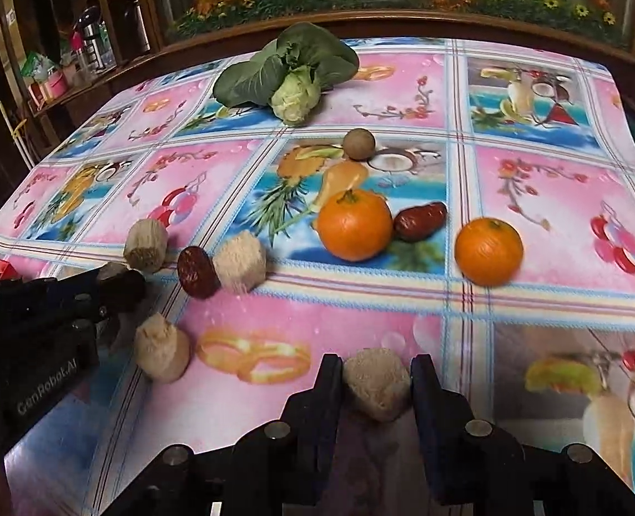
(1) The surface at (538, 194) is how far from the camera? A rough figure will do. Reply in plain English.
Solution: Close to 7 inches.
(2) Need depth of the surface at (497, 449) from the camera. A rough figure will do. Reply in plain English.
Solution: Its depth is about 2 inches.
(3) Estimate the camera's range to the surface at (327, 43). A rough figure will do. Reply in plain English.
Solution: Looks like 10 inches.
